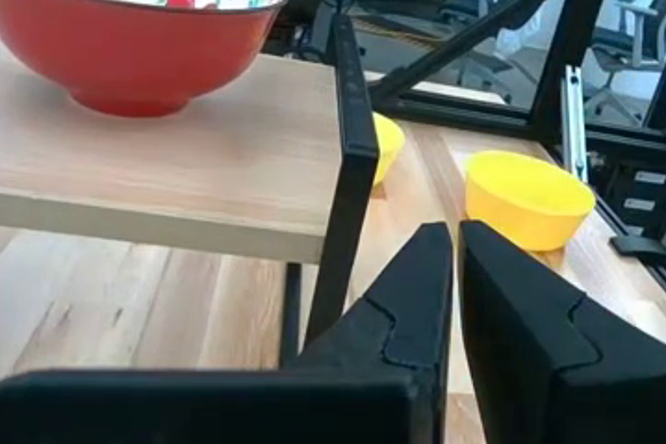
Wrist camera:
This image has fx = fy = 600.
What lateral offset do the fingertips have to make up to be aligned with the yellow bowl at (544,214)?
10.5 cm to the right
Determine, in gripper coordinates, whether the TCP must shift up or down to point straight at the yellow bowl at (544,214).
down
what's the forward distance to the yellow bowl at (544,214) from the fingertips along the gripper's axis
35.2 cm
